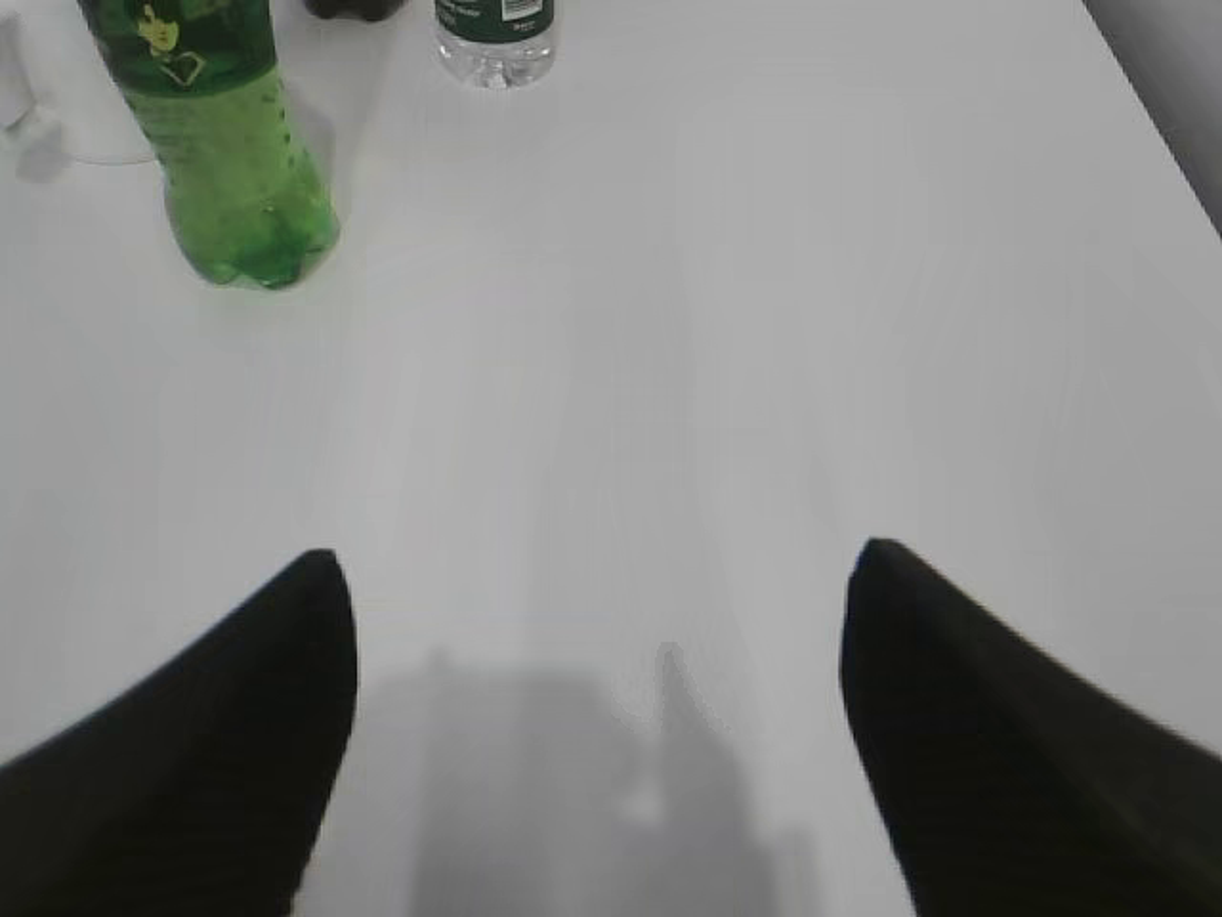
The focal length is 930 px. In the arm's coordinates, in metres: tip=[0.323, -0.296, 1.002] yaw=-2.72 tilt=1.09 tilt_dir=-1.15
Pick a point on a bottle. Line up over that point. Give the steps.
Bottle: pixel (493, 42)
Where the gripper would land: (591, 901)
Gap right in the image ≈ -0.041 m
Gap up in the image ≈ 0.326 m
Image right, in the arm's axes = (cos(yaw), sin(yaw)) = (cos(-2.72), sin(-2.72)) = (-0.912, -0.409)
Image up, in the arm's axes = (-sin(yaw), cos(yaw)) = (0.409, -0.912)
Move = gap right × image right + gap up × image up = -0.041 × (-0.912, -0.409) + 0.326 × (0.409, -0.912) = (0.171, -0.281) m
New position = tip + move = (0.323, -0.296) + (0.171, -0.281) = (0.494, -0.577) m
Distance to move = √(0.171² + (-0.281)²) = 0.329 m
Lined up before moving (within 0.02 m)? 0.329 ≥ 0.02, so no
